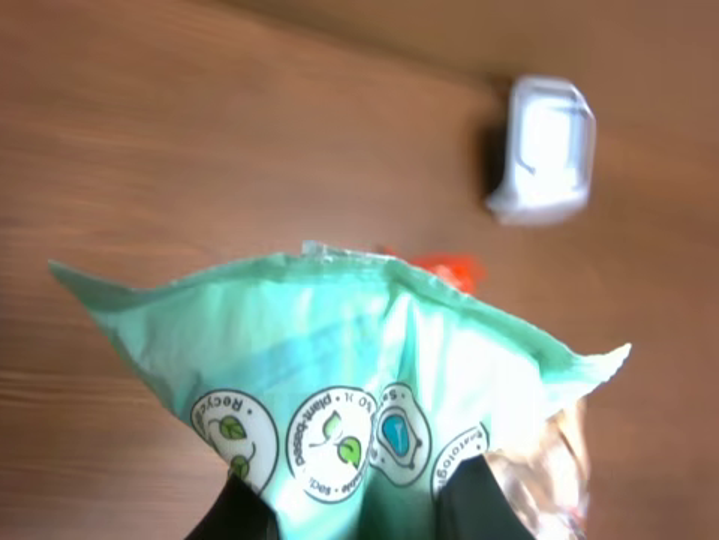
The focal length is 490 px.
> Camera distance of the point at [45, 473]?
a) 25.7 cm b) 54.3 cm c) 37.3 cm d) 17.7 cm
c) 37.3 cm
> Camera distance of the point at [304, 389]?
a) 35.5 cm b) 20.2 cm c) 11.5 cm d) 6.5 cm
d) 6.5 cm
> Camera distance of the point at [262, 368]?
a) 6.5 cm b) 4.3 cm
a) 6.5 cm
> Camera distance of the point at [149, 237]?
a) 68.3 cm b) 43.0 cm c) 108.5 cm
b) 43.0 cm
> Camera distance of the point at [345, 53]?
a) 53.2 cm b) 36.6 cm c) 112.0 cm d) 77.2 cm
a) 53.2 cm
